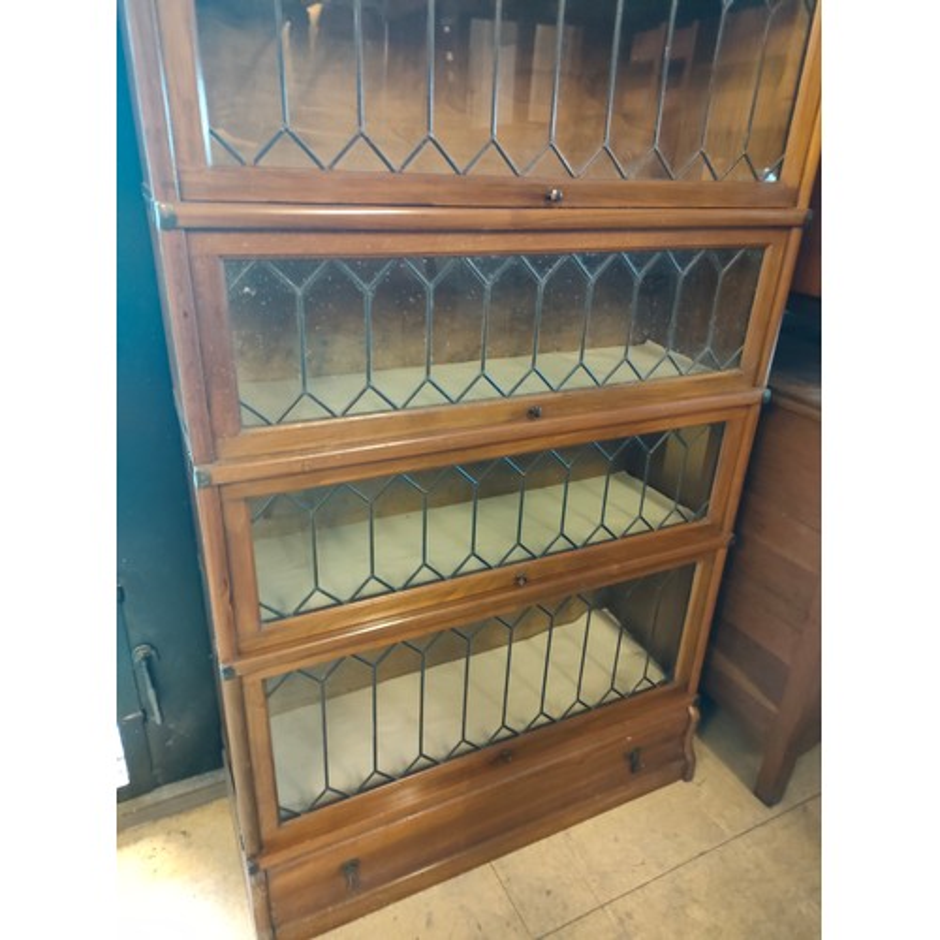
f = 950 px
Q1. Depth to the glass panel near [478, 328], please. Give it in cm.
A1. 131.2 cm.

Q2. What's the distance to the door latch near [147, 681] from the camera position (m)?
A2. 1.597 m.

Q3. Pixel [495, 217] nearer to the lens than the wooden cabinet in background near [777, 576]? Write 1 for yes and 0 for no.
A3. 1

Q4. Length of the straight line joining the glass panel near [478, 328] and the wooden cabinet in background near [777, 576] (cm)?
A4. 72.2 cm.

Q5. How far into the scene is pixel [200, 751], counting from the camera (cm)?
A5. 173.4 cm.

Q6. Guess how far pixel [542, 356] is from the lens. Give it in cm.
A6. 136.1 cm.

